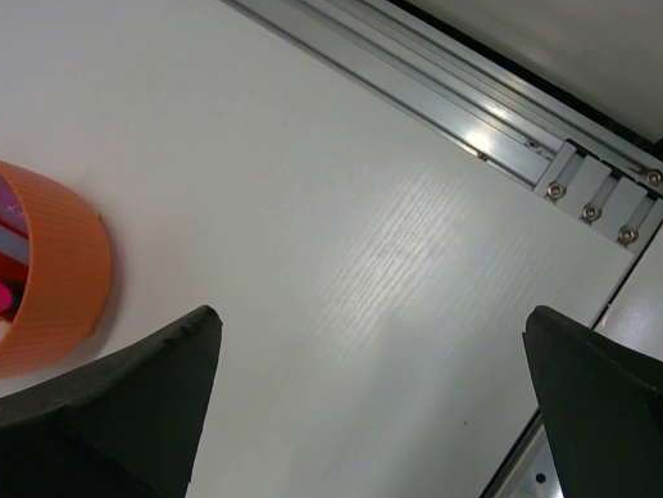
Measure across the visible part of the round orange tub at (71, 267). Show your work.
Actual span ≈ 12.5 cm
Edge pixels: (36, 173), (36, 367)
Apparent span = 367 - 173 = 194 px
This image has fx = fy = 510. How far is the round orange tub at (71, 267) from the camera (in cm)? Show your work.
Depth = focal length × actual span / apparent span = 510 × 12.5 / 194 = 32.9 cm
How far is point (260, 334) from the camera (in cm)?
36.2
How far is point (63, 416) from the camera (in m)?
0.073
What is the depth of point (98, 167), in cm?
39.0
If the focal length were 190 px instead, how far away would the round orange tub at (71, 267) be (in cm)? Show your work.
Depth = focal length × actual span / apparent span = 190 × 12.5 / 194 = 12.2 cm
